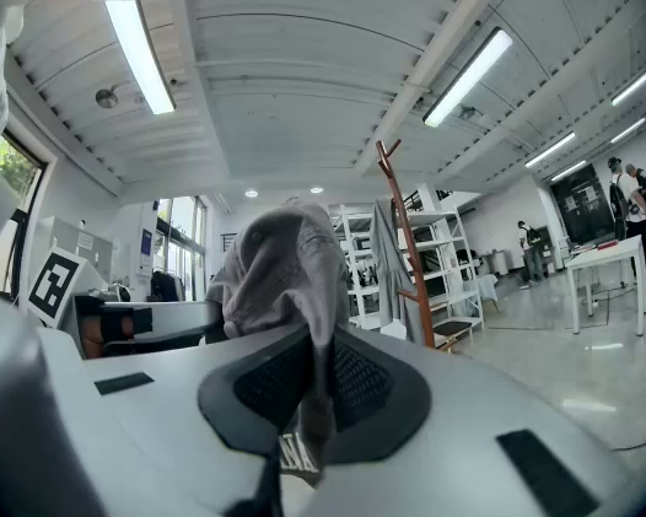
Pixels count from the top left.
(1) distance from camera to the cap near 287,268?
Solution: 0.4 ft
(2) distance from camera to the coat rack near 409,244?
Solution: 2.2 ft
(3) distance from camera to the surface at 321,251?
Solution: 0.4 ft
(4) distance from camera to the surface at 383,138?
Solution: 6.5 ft
